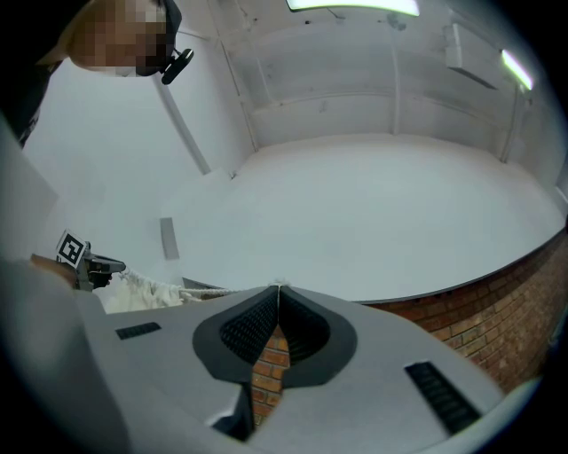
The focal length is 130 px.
Need to know the nearer one: pixel <192, 250> or pixel <312, 268>.

pixel <312, 268>

dist pixel <279, 270> to pixel <397, 246>? [cm] Just the number.

44.9

pixel <397, 246> vs pixel <297, 145>, which is further away

pixel <297, 145>

Is it more than 40 cm from the camera to pixel <386, 182>?

yes

Does the gap between the lens and pixel <317, 163> exceed 48 cm?

yes

camera to pixel <279, 270> distance pls
[cm] Just the number.

48.2

